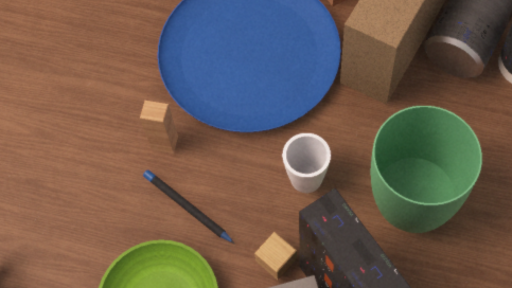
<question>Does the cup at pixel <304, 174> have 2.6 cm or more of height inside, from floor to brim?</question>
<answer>Yes</answer>
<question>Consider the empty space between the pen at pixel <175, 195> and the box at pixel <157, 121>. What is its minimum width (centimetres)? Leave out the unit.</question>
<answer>2.4</answer>
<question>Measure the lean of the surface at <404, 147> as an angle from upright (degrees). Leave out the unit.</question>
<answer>9</answer>
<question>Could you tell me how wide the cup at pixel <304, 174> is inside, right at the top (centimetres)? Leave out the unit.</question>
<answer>3.9</answer>
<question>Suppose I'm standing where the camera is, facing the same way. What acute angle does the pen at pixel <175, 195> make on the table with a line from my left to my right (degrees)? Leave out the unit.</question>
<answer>40</answer>
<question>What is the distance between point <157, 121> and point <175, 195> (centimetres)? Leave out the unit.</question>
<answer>8.4</answer>
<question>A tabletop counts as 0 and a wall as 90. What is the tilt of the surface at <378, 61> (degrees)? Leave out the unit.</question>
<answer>90</answer>
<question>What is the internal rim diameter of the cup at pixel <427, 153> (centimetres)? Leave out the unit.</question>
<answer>9.4</answer>
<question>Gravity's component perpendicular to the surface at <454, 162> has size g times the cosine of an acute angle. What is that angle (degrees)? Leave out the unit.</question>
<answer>82</answer>
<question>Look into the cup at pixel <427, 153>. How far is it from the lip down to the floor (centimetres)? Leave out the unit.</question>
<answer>9.9</answer>
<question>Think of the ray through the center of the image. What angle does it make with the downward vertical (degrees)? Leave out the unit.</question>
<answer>24</answer>
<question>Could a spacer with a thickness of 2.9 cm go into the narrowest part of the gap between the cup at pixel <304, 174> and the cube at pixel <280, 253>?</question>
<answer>Yes</answer>
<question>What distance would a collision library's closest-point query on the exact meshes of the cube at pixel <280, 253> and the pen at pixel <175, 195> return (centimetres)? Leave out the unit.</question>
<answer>2.7</answer>
